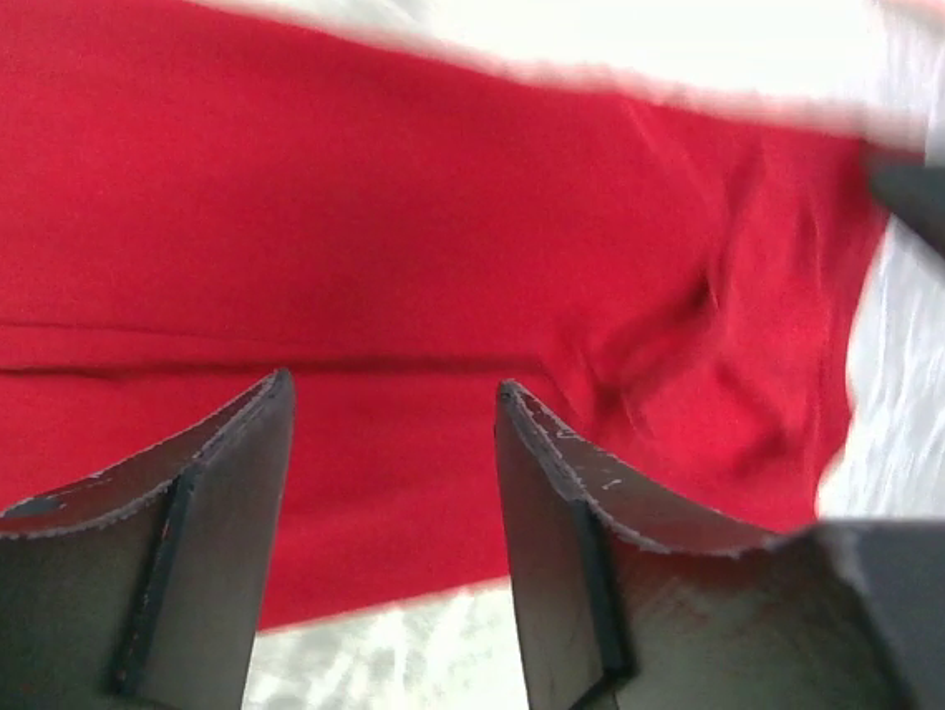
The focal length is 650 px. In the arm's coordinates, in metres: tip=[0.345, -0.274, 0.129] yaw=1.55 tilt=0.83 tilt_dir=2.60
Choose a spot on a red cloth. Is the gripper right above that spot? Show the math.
Red cloth: pixel (161, 199)
Spot straight below the gripper: (266, 315)
Error right in the image ≈ -0.035 m
Error up in the image ≈ 0.042 m
Image right, in the arm's axes = (cos(yaw), sin(yaw)) = (cos(1.55), sin(1.55)) = (0.021, 1.000)
Image up, in the arm's axes = (-sin(yaw), cos(yaw)) = (-1.000, 0.021)
Move = error right × image right + error up × image up = -0.035 × (0.021, 1.000) + 0.042 × (-1.000, 0.021) = (-0.043, -0.034) m
New position = tip + move = (0.345, -0.274) + (-0.043, -0.034) = (0.302, -0.308) m
Length of the move = √((-0.043)² + (-0.034)²) = 0.055 m
Lined up (within 0.02 m)? 0.055 ≥ 0.02, so no
